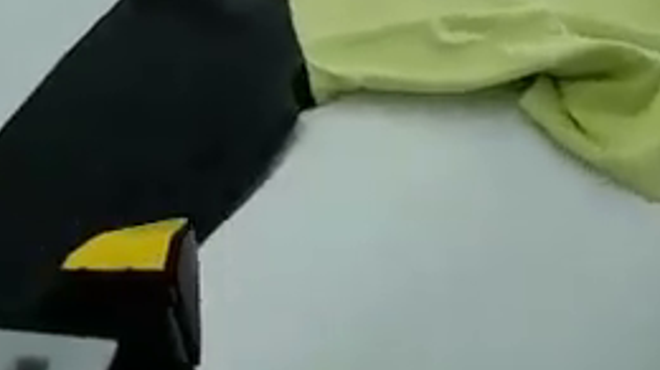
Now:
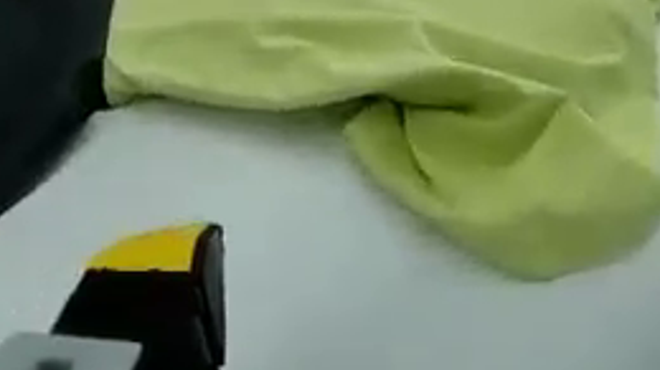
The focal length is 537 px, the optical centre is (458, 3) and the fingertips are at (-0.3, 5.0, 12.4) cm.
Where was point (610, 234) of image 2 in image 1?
out of view
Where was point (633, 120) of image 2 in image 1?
out of view
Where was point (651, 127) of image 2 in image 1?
out of view
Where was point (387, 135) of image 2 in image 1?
[550, 102]
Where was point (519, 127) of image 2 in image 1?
[646, 86]
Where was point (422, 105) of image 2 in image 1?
[572, 76]
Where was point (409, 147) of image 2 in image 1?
[566, 109]
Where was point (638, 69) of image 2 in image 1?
out of view
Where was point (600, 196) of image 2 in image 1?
out of view
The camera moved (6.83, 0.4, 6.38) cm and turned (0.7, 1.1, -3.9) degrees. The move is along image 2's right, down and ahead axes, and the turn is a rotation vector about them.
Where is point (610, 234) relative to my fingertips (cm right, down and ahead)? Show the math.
In image 1: out of view, so can't triangulate
Depth: about 20.0 cm
Right of the camera: about 6.3 cm
Down from the camera: about 9.5 cm
Offset = (right, down, depth) - fingertips = (6.3, 9.5, 20.0) - (-0.3, 5.0, 12.4) = (6.6, 4.5, 7.6) cm
Between the fingers? no
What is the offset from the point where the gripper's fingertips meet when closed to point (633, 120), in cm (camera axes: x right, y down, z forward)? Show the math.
In image 1: out of view, so can't triangulate
Depth: about 24.6 cm
Right of the camera: about 8.5 cm
Down from the camera: about 5.7 cm
Offset = (right, down, depth) - fingertips = (8.5, 5.7, 24.6) - (-0.3, 5.0, 12.4) = (8.8, 0.7, 12.2) cm
Between the fingers? no
